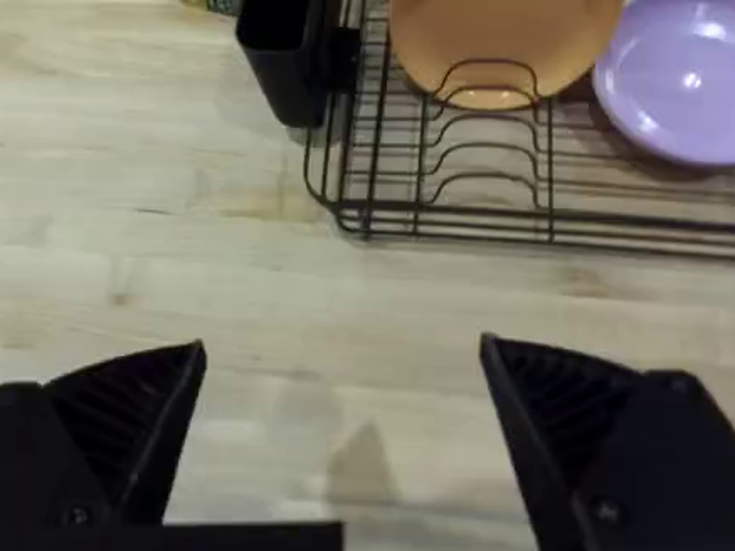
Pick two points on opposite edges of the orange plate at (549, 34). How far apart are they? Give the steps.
Real size ≈ 16.5 cm
Opposite edges: (396, 54), (599, 54)
Apparent size = 599 - 396 = 203 px
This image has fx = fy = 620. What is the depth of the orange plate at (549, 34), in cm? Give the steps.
Depth = focal length × real size / apparent size = 620 × 16.5 / 203 = 50.4 cm
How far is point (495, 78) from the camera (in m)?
0.534
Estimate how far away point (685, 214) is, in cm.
51.2
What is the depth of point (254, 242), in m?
0.535
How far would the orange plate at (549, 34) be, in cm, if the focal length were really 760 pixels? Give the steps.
Depth = focal length × real size / apparent size = 760 × 16.5 / 203 = 61.8 cm
